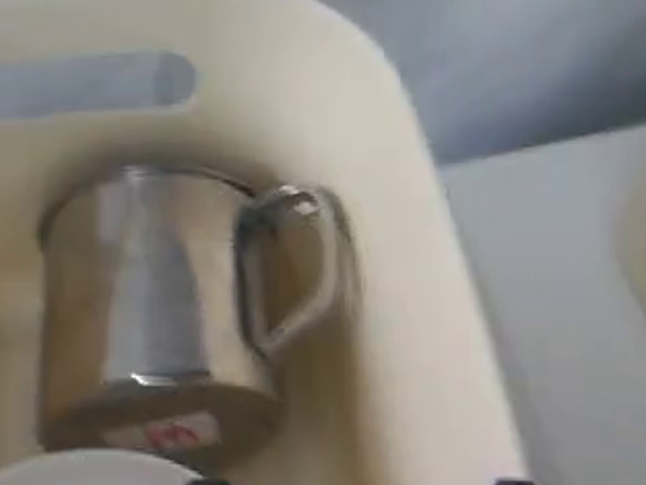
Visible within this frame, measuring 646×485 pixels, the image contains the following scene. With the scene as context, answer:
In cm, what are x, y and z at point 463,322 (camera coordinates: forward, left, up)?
(24.2, -3.4, -1.9)

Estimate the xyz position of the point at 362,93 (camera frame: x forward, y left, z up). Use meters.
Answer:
(0.297, -0.011, 0.043)

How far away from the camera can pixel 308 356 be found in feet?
1.226

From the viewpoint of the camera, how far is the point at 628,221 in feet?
1.348

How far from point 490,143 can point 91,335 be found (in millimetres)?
291

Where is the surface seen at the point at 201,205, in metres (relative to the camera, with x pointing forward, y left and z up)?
(0.339, 0.040, 0.012)

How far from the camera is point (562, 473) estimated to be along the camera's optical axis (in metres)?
0.379

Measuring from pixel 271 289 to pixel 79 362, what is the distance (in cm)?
7.3

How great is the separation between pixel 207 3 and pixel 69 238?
0.311 ft

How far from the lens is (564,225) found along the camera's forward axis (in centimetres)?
44.4

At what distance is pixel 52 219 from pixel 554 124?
295 mm

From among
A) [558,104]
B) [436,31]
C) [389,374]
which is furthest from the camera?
[558,104]

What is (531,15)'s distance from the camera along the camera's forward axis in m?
0.480

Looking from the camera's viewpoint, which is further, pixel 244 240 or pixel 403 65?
pixel 403 65

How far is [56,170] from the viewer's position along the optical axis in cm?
34.7

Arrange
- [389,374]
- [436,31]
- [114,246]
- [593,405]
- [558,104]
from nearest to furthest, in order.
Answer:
[389,374], [114,246], [593,405], [436,31], [558,104]

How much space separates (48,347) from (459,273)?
149mm

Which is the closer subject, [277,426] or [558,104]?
[277,426]

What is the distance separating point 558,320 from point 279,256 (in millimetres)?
130

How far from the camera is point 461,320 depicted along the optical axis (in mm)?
243

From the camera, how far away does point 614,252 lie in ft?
1.427

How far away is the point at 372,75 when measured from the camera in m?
0.290

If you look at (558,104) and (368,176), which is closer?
(368,176)
